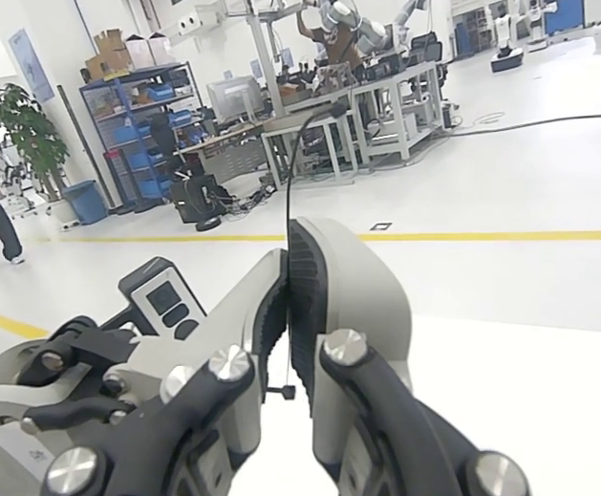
distant one of pixel (208, 116), pixel (433, 208): Pixel (208, 116)
real distance pixel (169, 130) to pixel (377, 26): 2.31 metres
viewer distance to pixel (377, 26): 3.68 metres
